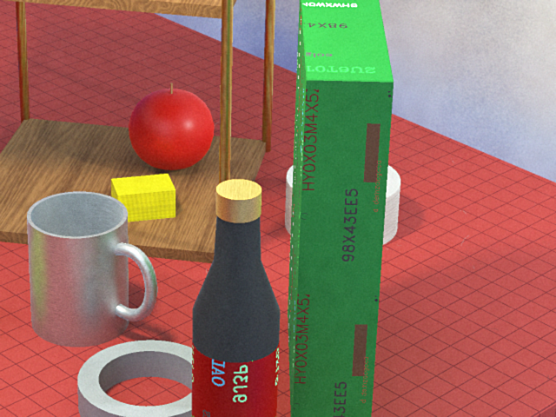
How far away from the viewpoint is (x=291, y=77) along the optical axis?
1.86m

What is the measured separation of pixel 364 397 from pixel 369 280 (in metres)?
0.10

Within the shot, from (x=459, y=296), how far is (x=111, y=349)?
0.32 meters

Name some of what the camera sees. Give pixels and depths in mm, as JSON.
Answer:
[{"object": "bottle", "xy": [235, 315], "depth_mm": 1123}, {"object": "block", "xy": [146, 196], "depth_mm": 1521}]

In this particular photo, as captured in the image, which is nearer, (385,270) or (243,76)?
(385,270)

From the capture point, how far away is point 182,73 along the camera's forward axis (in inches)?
73.28

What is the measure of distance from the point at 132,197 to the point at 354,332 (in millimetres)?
375

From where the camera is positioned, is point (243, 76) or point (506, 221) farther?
point (243, 76)

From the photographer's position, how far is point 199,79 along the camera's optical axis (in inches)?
72.75

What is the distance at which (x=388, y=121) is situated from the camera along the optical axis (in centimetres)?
113.1

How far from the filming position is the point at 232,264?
1117 mm

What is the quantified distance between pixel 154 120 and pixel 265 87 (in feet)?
0.44

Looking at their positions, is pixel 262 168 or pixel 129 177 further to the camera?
pixel 262 168

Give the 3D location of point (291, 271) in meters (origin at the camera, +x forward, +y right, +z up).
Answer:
(1.337, 0.011, -0.050)

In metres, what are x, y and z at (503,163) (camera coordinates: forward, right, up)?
(1.683, 0.225, 0.045)

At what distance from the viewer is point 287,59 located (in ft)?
6.52

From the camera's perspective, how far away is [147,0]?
138.2cm

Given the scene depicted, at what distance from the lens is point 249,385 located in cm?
114.6
